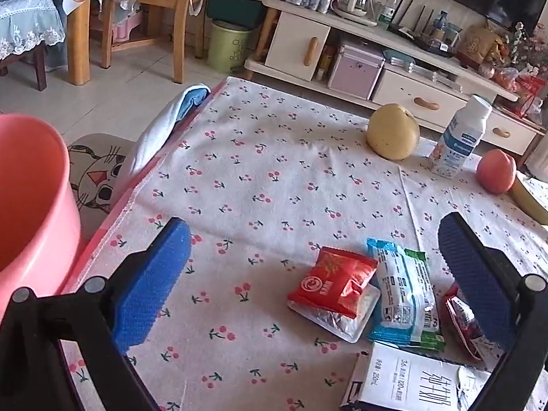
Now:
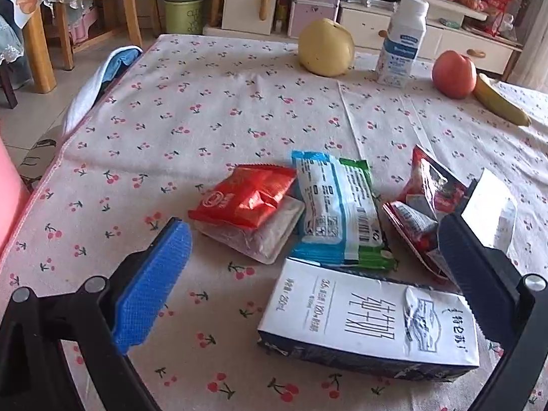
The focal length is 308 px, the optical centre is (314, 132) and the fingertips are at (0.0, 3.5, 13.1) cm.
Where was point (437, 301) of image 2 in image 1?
[478, 378]
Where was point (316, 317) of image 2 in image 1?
[399, 389]
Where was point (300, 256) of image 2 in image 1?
[379, 338]
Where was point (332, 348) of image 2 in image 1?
out of view
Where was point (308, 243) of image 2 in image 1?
[385, 327]
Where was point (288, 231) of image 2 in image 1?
[368, 314]
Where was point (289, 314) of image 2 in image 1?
[381, 387]
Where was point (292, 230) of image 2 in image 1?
[370, 314]
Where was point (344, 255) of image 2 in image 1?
[410, 337]
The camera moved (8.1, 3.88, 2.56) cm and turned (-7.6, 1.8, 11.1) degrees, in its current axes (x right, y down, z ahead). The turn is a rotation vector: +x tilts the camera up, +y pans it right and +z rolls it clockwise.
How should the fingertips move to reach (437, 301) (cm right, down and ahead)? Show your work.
Same point in image 1: (478, 378)
Lens distortion: too large to triangulate
Depth ≈ 16.2 cm
Right of the camera ≈ 7.8 cm
Down from the camera ≈ 10.7 cm
From the fingertips = (right, down, depth) - fingertips = (7.8, 10.7, 16.2) - (0.0, 3.5, 13.1) = (7.8, 7.2, 3.1) cm
Would closing now pinch that exact spot? no
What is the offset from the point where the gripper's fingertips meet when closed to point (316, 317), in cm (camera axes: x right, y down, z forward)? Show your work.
Same point in image 1: (399, 389)
Lens distortion: too large to triangulate
Depth ≈ 14.3 cm
Right of the camera ≈ 0.1 cm
Down from the camera ≈ 9.9 cm
From the fingertips = (right, down, depth) - fingertips = (0.1, 9.9, 14.3) - (0.0, 3.5, 13.1) = (0.1, 6.4, 1.2) cm
Would closing now pinch that exact spot? no
